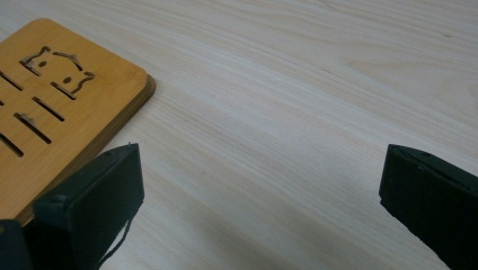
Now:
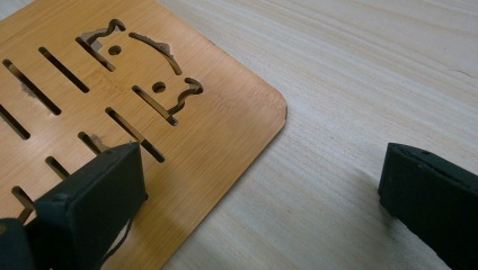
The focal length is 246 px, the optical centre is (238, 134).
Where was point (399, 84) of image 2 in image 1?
[284, 83]
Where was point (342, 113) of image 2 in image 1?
[244, 106]
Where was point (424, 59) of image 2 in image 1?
[302, 63]
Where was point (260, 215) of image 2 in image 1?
[187, 180]
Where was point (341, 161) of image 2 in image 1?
[241, 139]
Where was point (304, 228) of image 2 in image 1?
[215, 184]
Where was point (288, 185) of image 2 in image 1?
[205, 158]
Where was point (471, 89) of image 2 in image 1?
[330, 82]
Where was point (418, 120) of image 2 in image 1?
[294, 106]
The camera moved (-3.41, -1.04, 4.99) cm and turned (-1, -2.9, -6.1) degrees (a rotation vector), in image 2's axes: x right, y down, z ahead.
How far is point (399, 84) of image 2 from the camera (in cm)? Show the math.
Match in image 1: (284, 83)
Lens distortion: small
With the camera's turn undone = (284, 83) rotated by (1, 2.9, 6.1) degrees = (303, 84)
Shift in x = 303 - 399 = -96 px
Pixels from centre = 303 - 238 = 65 px
Depth = (focal length · move right - pixels from centre · move ahead) / shift = (246 · (-3.41) - 65 · 4.99) / (-96) = (-838.86 - 324.35) / (-96) = -1163.21 / (-96) = 12.1 cm
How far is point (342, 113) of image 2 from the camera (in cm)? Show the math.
Match in image 1: (244, 106)
Lens distortion: small
With the camera's turn undone = (244, 106) rotated by (1, 2.9, 6.1) degrees = (260, 103)
Shift in x = 260 - 342 = -82 px
Pixels from centre = 260 - 238 = 22 px
Depth = (focal length · move right - pixels from centre · move ahead) / shift = (246 · (-3.41) - 22 · 4.99) / (-82) = (-838.86 - 109.78) / (-82) = -948.64 / (-82) = 11.6 cm
